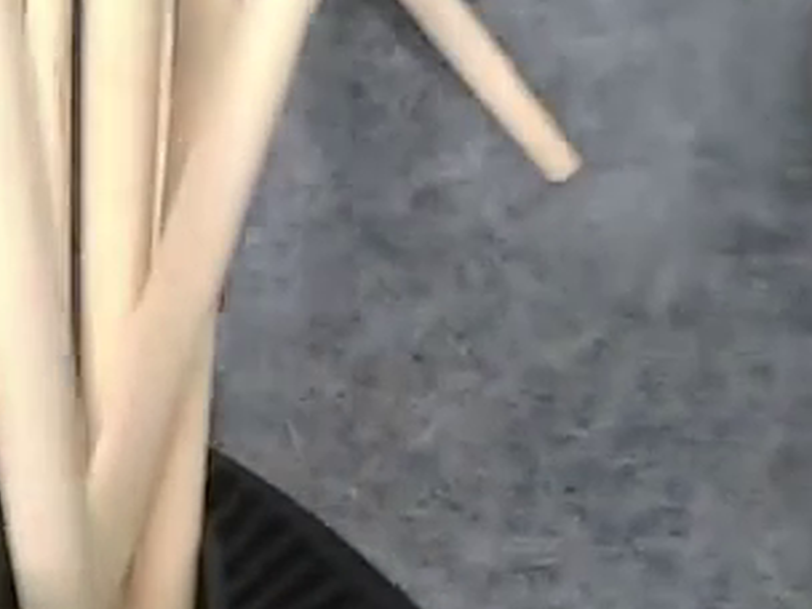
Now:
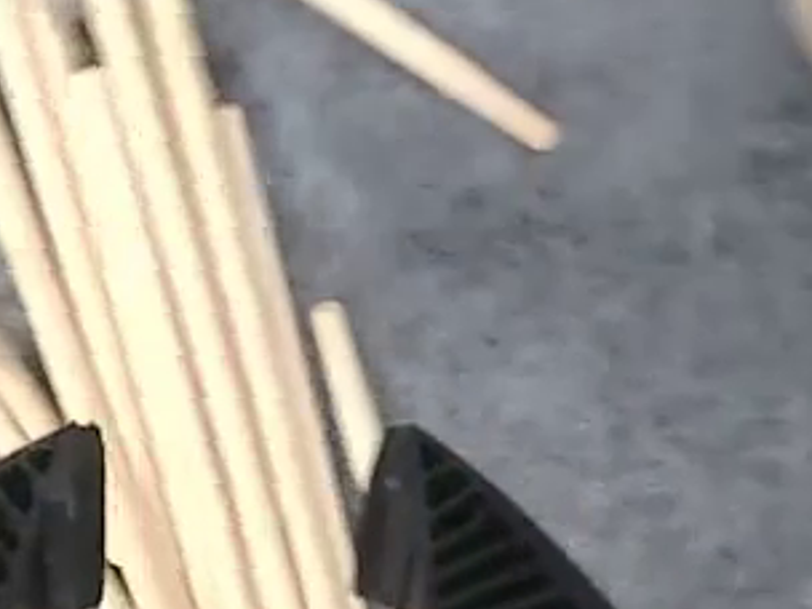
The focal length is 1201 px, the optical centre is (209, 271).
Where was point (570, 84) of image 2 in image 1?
[582, 97]
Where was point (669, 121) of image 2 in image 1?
[665, 164]
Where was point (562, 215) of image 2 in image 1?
[530, 237]
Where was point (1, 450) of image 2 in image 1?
out of view
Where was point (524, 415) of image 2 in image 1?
[432, 448]
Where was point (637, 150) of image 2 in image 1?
[625, 187]
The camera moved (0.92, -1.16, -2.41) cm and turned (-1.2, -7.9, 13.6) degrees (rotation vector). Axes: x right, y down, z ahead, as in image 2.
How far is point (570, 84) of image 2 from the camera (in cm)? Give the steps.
Match in image 1: (582, 97)
Lens distortion: small
Corrected for the turn = (582, 97) rotated by (1.2, 7.9, -13.6) degrees = (715, -46)
Disparity in x = 715 − 570 = 145 px
Pixels from centre = 715 − 209 = 506 px
Depth = (focal length × move right − pixels from centre × move ahead) ÷ disparity = (1201 × 0.92 − 506 × (-2.41)) ÷ 145 = (1104.92 − (-1219.46)) ÷ 145 = 2324.38 ÷ 145 = 16.0 cm
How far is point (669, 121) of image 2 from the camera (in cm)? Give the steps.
Match in image 1: (665, 164)
Lens distortion: small
Corrected for the turn = (665, 164) rotated by (1.2, 7.9, -13.6) degrees = (822, -1)
Disparity in x = 822 − 669 = 153 px
Pixels from centre = 822 − 209 = 613 px
Depth = (focal length × move right − pixels from centre × move ahead) ÷ disparity = (1201 × 0.92 − 613 × (-2.41)) ÷ 153 = (1104.92 − (-1477.33)) ÷ 153 = 2582.25 ÷ 153 = 16.9 cm
